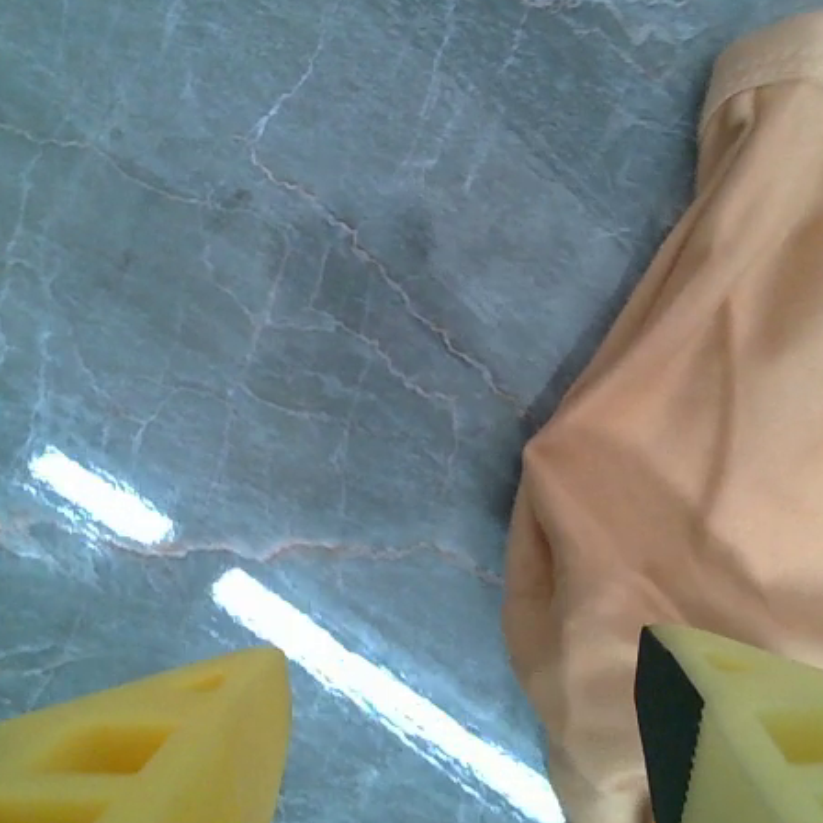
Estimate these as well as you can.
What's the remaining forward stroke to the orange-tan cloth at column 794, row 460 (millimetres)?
Still 64 mm.
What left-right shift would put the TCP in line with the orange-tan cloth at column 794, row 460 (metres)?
That's 0.071 m right.
